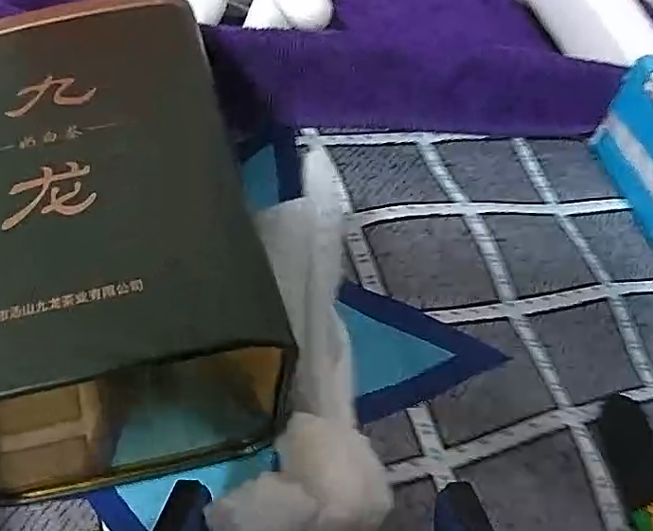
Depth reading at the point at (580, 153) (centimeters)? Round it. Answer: The distance from the camera to the point at (580, 153) is 23 centimeters.
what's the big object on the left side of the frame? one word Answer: Box
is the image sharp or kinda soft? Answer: It's fairly soft and grainy, with some blur, though the large printed characters are still readable.
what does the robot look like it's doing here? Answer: It seems to be handling the white tissue next to the open end of the dark green box, maybe pulling it out or putting it in.
